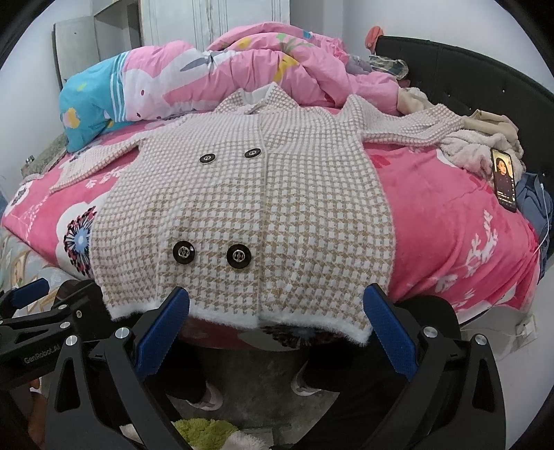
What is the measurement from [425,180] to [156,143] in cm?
54.6

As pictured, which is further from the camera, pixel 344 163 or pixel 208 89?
pixel 208 89

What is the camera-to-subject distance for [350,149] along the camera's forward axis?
33.2cm

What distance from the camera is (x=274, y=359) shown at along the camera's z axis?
58.0 cm

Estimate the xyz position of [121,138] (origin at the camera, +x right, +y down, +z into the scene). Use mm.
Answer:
(-536, -317, 559)

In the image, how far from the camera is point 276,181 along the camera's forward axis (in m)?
0.287

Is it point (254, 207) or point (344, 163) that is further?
point (344, 163)

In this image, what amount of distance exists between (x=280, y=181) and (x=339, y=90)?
0.463 meters

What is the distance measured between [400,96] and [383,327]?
0.749m

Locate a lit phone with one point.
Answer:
(505,180)

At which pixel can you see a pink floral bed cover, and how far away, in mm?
[450, 225], 233 mm

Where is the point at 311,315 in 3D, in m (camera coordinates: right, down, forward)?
(0.043, 0.101, 0.231)

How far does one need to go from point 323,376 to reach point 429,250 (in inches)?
12.53

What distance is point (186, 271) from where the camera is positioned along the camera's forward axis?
0.233 meters

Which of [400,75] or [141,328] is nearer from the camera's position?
[141,328]

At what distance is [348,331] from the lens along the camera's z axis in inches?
8.67

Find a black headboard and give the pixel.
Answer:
[485, 73]

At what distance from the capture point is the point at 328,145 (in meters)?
0.360

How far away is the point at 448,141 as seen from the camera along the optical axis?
1.240 ft

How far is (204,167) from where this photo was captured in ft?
1.040
